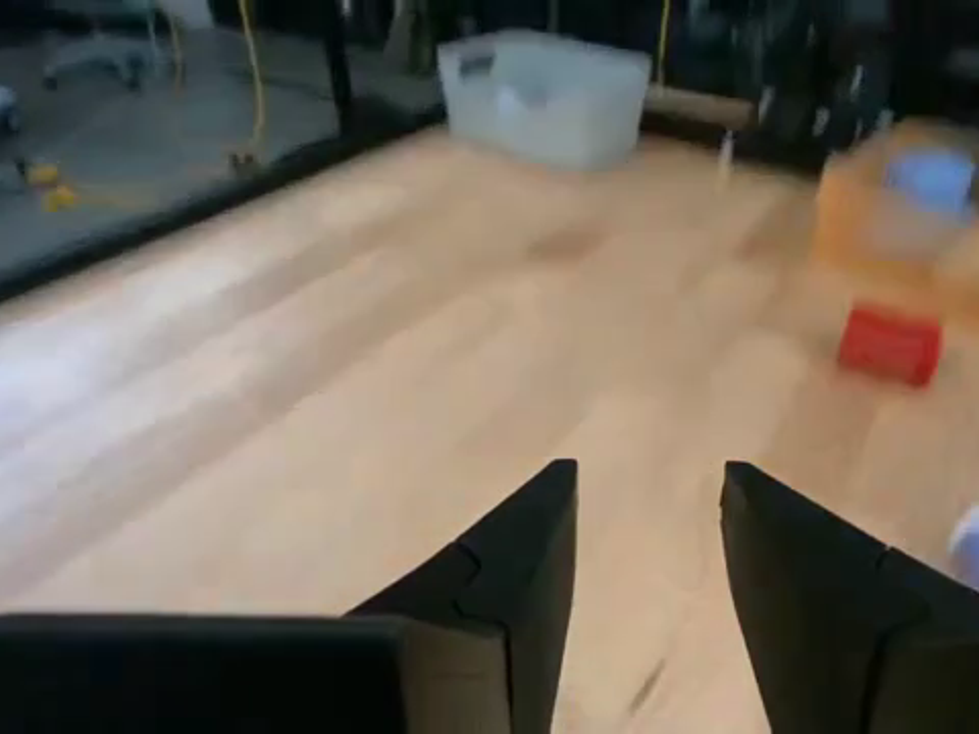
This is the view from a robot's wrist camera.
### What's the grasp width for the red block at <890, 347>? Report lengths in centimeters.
~5.5 centimeters

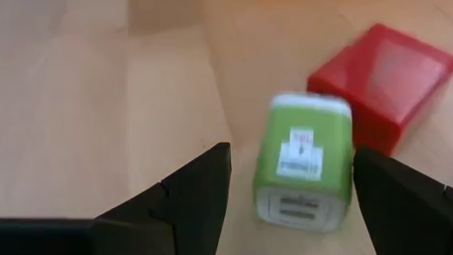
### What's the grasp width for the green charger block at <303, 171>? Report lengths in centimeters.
~3.0 centimeters

